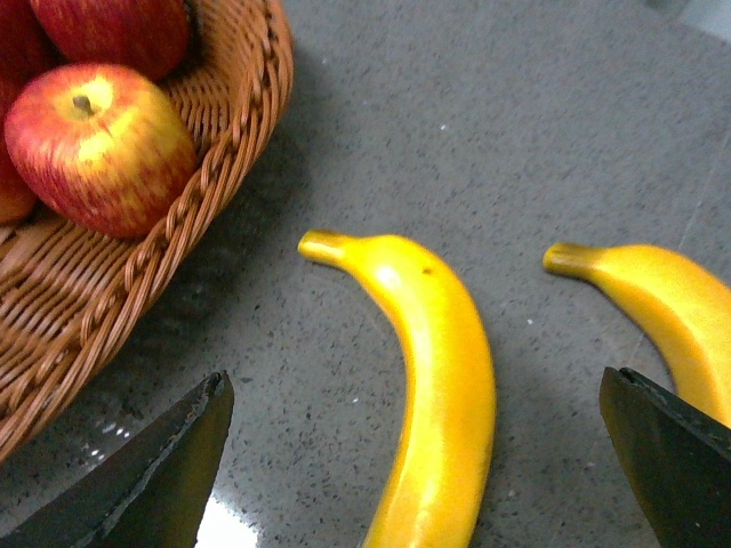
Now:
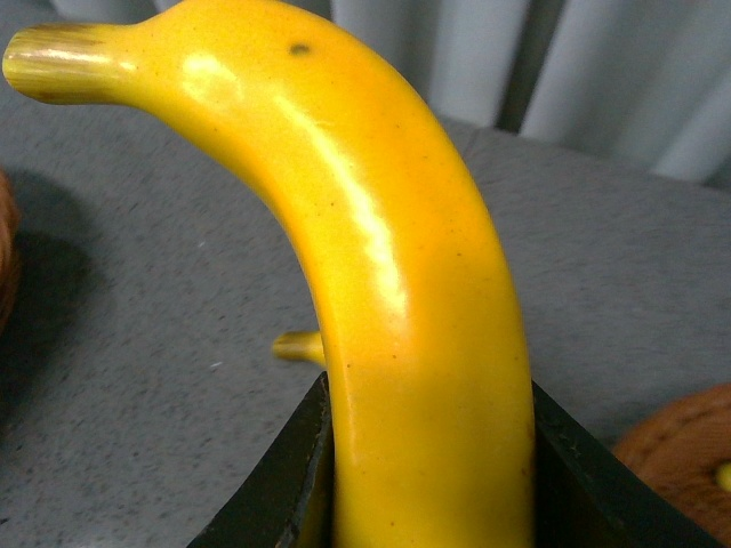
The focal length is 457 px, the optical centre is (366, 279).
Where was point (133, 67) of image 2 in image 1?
moved
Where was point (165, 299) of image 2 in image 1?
[407, 180]
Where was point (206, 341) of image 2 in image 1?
[456, 236]
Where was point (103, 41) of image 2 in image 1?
moved
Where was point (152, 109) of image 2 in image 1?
moved
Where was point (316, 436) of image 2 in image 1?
on the gripper
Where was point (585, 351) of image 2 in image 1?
out of view
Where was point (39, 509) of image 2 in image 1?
[280, 377]
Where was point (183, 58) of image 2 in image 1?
moved
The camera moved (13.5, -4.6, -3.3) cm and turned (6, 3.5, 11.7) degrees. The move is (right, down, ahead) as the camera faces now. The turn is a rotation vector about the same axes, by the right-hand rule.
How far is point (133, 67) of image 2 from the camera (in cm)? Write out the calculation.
Match in image 1: it moved, so can't triangulate
Depth by eye ≈ 8.5 cm
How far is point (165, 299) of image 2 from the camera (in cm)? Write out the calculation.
Match in image 1: (407, 180)
Lens distortion: small
Without the rotation = (407, 180) rotated by (-6, -3.5, -11.7) degrees = (363, 226)
Parallax in x = 363 − 165 = 198 px
Pixels from centre = 363 − 366 = -3 px
Depth = (focal length × move right − pixels from centre × move ahead) / parallax = (457 × 13.5 − (-3) × (-3.3)) / 198 = (6169.5 − 9.9) / 198 = 6159.6 / 198 = 31.1 cm
